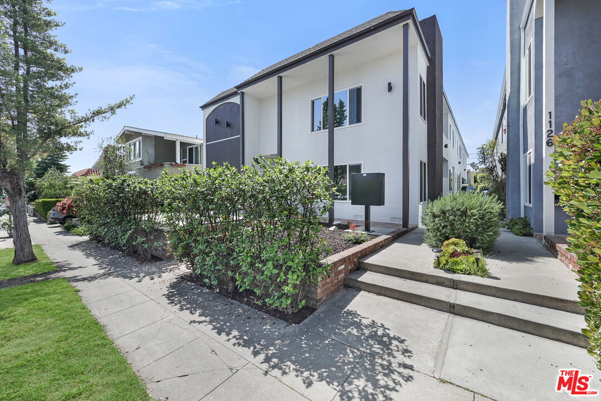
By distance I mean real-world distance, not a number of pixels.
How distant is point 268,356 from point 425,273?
2832 millimetres

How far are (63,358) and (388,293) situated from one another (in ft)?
13.5

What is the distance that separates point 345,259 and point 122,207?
6322 mm

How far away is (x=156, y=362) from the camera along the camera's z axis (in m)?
2.54

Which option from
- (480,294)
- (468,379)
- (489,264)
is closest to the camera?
(468,379)

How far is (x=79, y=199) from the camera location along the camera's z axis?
9.31m

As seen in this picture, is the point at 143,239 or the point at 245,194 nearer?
the point at 245,194

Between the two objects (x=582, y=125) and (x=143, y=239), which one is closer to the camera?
(x=582, y=125)

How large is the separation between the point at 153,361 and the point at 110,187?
5.93 m

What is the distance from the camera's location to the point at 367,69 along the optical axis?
9703 mm

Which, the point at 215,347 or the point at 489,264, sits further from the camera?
the point at 489,264

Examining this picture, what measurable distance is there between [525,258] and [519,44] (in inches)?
331

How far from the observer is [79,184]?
10086 mm

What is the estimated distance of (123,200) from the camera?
6.62 metres

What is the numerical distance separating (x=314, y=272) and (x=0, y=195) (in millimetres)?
46575

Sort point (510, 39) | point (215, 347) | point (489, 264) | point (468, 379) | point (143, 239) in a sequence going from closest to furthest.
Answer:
point (468, 379) < point (215, 347) < point (489, 264) < point (143, 239) < point (510, 39)

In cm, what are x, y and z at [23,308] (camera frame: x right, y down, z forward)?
(-424, 165, 374)

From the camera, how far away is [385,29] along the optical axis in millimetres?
7734

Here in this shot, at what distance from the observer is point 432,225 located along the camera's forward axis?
5.45m

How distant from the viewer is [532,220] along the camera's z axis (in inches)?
263

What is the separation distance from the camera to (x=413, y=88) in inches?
341

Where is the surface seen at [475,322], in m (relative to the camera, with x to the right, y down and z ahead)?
(2.25, 1.57, 3.12)

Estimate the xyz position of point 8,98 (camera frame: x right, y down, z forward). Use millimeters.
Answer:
(-6451, -2247, 5391)
